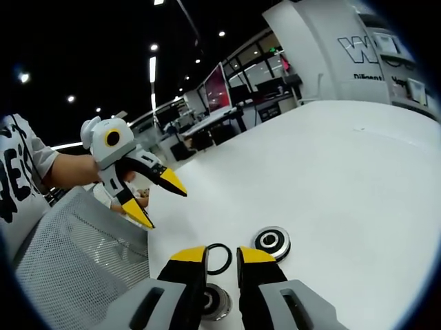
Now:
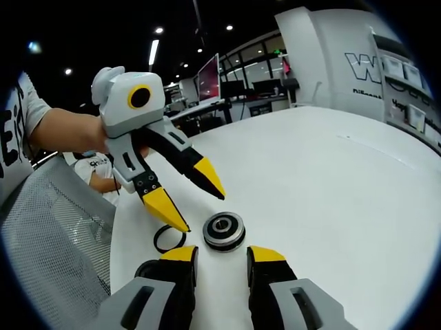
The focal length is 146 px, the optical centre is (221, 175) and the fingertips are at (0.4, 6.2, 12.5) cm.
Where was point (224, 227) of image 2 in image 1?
[272, 242]
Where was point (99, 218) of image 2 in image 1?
[124, 240]
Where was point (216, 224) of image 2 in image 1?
[263, 239]
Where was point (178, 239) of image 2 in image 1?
[226, 258]
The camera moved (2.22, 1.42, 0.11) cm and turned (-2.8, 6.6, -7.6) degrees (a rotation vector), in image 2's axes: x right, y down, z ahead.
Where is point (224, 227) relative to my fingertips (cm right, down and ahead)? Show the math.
Same point in image 1: (272, 242)
Lens distortion: too large to triangulate
Depth ≈ 13.4 cm
Right of the camera ≈ 0.3 cm
Down from the camera ≈ 5.1 cm
Offset = (right, down, depth) − fingertips = (0.3, 5.1, 13.4) − (0.4, 6.2, 12.5) = (-0.1, -1.1, 0.9) cm
Between the fingers? maybe
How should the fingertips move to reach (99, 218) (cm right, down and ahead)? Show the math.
Same point in image 1: (124, 240)
Lens distortion: too large to triangulate
Depth ≈ 19.3 cm
Right of the camera ≈ -22.9 cm
Down from the camera ≈ 8.2 cm
Offset = (right, down, depth) − fingertips = (-22.9, 8.2, 19.3) − (0.4, 6.2, 12.5) = (-23.3, 2.0, 6.8) cm
Between the fingers? no
